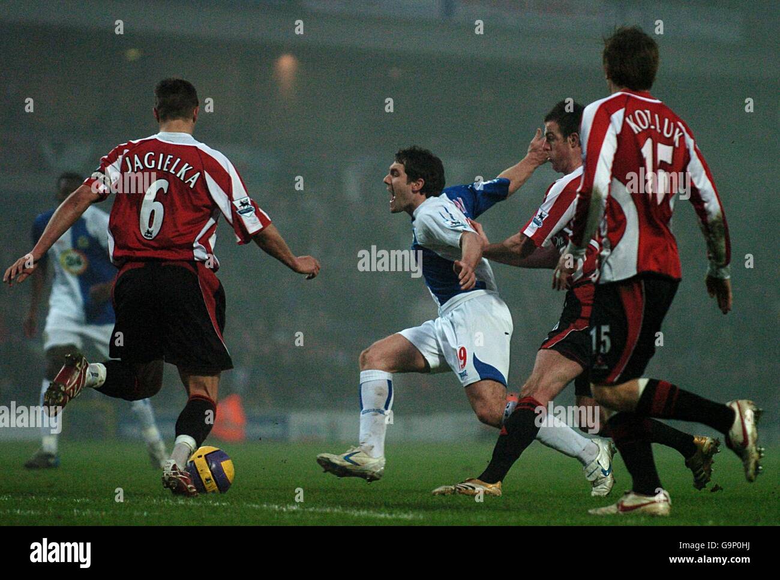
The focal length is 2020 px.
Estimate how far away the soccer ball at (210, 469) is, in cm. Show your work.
Endpoints: (186, 469), (234, 469)
Actual size ≈ 27.7 cm
Size in the image = 234 − 186 = 48 px
Distance = focal length × actual size / size in the image = 2020 × 27.7 / 48 = 1165.7 cm
